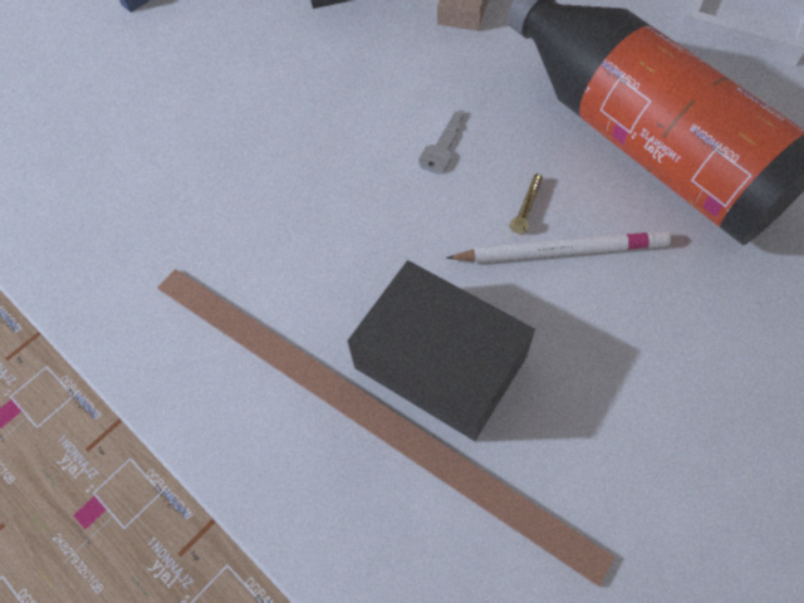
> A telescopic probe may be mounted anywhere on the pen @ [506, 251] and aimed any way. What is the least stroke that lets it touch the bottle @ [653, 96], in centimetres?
1.9
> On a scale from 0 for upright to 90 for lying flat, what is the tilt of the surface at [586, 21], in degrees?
61
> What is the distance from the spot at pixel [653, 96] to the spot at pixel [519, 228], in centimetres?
10.0
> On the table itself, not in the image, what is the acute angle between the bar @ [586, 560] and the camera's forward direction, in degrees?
51
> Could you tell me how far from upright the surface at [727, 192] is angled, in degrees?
21
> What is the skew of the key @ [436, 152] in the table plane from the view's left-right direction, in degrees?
64
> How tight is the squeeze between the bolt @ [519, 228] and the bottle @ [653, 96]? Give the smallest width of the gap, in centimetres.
4.3
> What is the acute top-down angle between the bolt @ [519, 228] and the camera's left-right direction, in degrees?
68
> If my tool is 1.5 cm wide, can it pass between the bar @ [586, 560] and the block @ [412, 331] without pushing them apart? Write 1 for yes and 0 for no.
0
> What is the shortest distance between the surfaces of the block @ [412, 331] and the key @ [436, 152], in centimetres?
8.4
